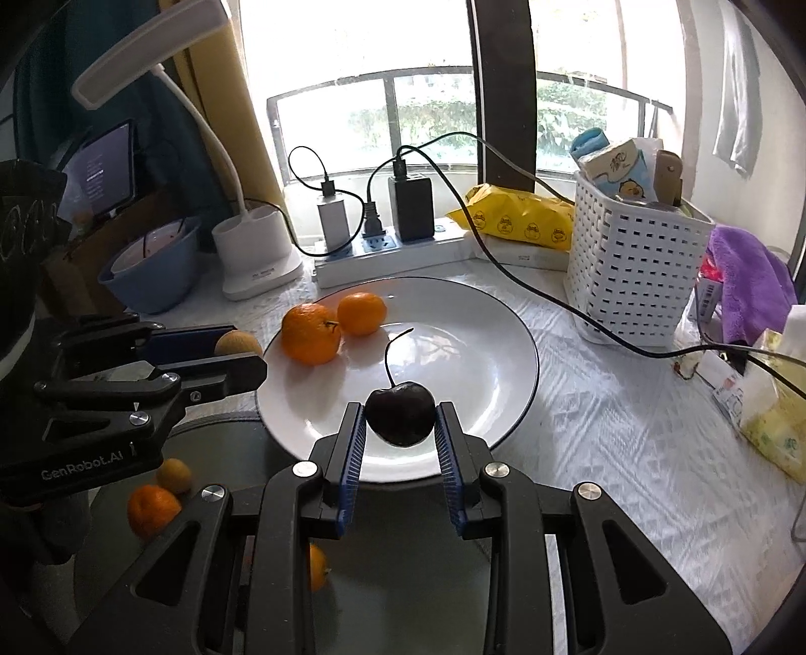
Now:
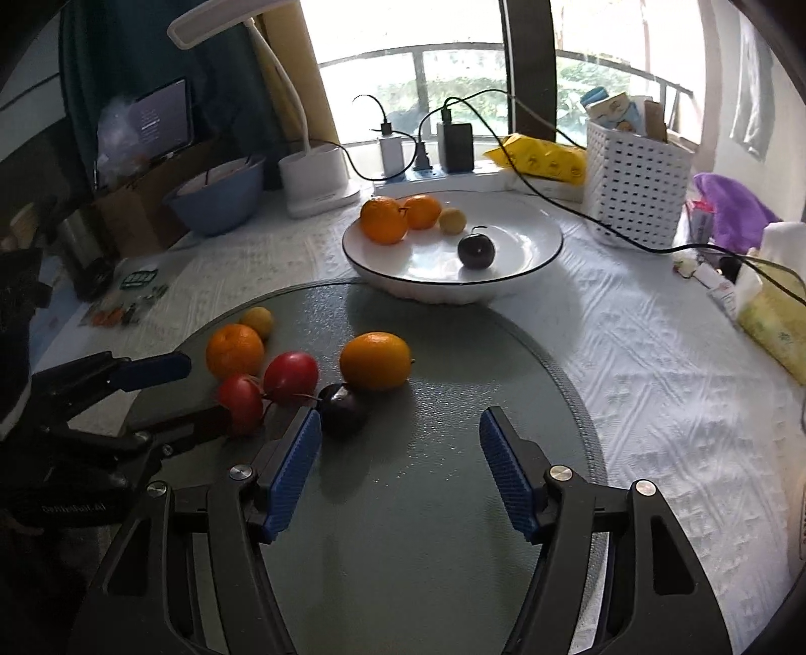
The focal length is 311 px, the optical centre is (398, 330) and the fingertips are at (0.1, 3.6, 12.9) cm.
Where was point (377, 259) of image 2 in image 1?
[303, 388]
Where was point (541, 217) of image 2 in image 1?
[514, 322]
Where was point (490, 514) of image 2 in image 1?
out of view
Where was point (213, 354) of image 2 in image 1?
[134, 520]
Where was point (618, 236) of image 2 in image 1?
[611, 336]
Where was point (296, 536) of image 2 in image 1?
out of view
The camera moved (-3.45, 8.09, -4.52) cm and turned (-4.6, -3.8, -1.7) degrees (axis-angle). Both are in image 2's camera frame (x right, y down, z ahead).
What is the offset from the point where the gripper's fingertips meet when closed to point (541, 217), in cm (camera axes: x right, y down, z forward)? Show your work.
In image 1: (514, 322)
Lens distortion: too large to triangulate
Depth ≈ 24.0 cm
Right of the camera ≈ 12.6 cm
Down from the camera ≈ -9.9 cm
From the fingertips = (right, down, depth) - fingertips = (12.6, -9.9, 24.0) - (0.1, 3.6, 12.9) = (12.5, -13.5, 11.1) cm
If I closed now, would that point be between the fingertips? no
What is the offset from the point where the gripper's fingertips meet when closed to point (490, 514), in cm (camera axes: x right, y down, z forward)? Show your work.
In image 1: out of view, so can't triangulate
Depth ≈ 11.2 cm
Right of the camera ≈ 4.0 cm
Down from the camera ≈ 7.9 cm
From the fingertips = (right, down, depth) - fingertips = (4.0, 7.9, 11.2) - (0.1, 3.6, 12.9) = (3.9, 4.3, -1.7) cm
If I closed now, would that point be between the fingertips? no
